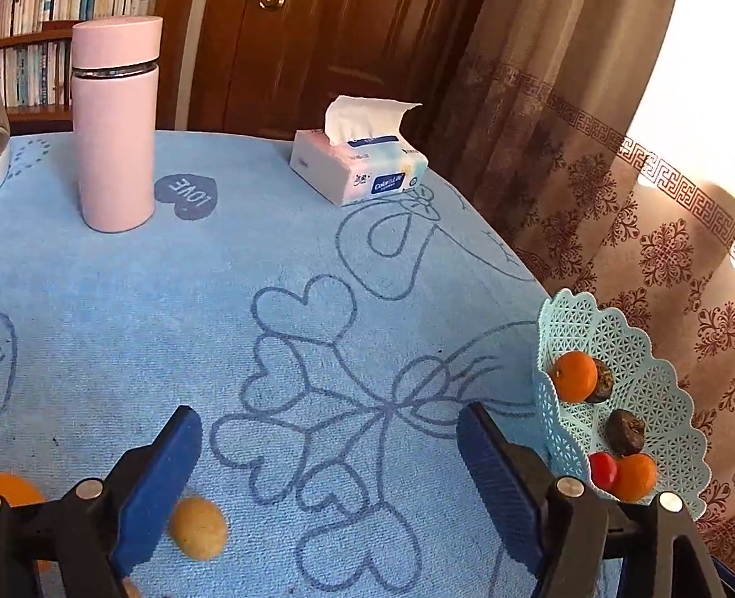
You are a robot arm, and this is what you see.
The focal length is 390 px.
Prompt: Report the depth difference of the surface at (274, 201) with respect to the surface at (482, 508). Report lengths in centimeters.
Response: 14.9 centimeters

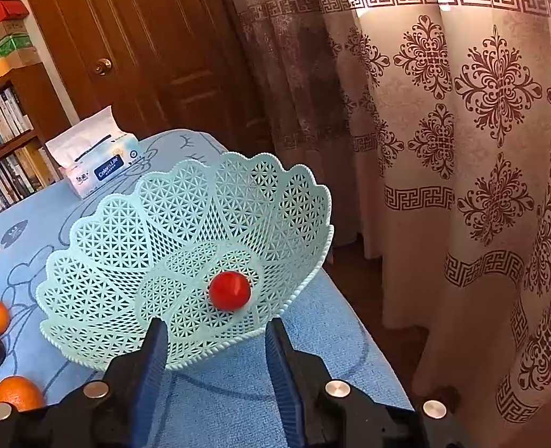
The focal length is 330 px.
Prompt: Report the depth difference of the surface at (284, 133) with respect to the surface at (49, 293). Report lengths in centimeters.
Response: 80.2 centimeters

